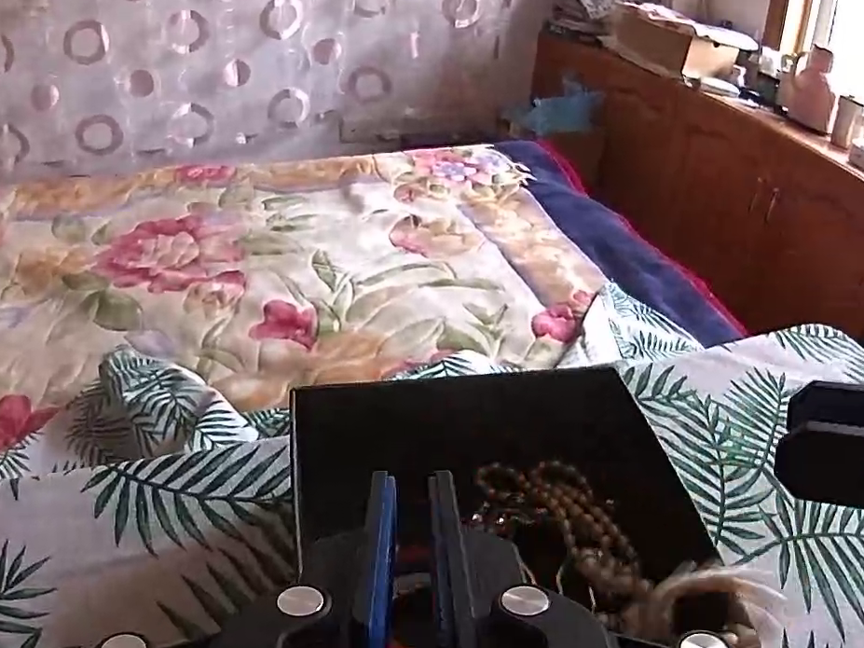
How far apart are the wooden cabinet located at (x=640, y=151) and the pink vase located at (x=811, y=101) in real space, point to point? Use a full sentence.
distance from the wooden cabinet located at (x=640, y=151) to the pink vase located at (x=811, y=101) is roughly 57.7 centimetres
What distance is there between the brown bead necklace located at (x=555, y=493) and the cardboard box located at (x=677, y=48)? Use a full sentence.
Taking depth into account, the brown bead necklace located at (x=555, y=493) and the cardboard box located at (x=677, y=48) are 164.0 centimetres apart.
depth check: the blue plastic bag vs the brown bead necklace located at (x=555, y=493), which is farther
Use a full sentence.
Of the blue plastic bag and the brown bead necklace located at (x=555, y=493), the more remote from the camera is the blue plastic bag.
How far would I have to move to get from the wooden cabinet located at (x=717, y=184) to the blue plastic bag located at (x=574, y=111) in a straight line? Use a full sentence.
The vector from the wooden cabinet located at (x=717, y=184) to the blue plastic bag located at (x=574, y=111) has a length of 54.2 centimetres.
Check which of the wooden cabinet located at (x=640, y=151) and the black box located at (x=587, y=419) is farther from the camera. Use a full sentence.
Between the wooden cabinet located at (x=640, y=151) and the black box located at (x=587, y=419), the greater distance from the camera belongs to the wooden cabinet.
